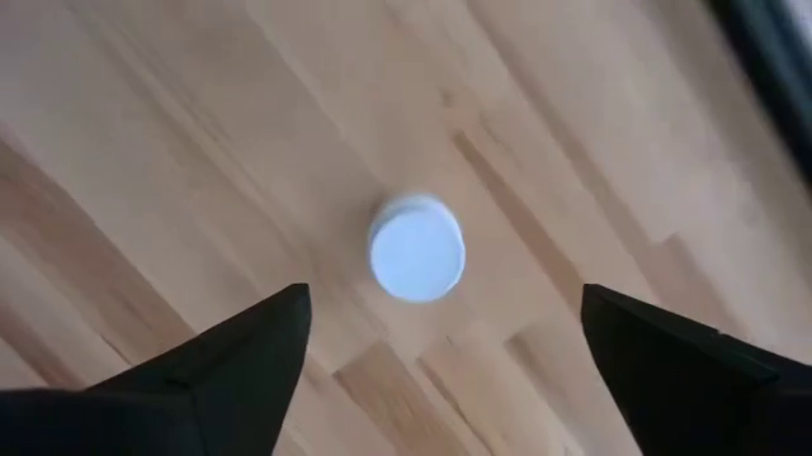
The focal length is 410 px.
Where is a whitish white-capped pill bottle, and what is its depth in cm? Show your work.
Location: (416, 248)
Edge pixels: (368, 247), (464, 247)
Size in the image = 464 - 368 = 96 px
True size ≈ 3.6 cm
Distance from the camera = focal length · true size / size in the image = 410 · 3.6 / 96 = 15.4 cm
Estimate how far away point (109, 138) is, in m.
0.212
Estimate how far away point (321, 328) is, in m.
0.233
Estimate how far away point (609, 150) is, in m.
0.218
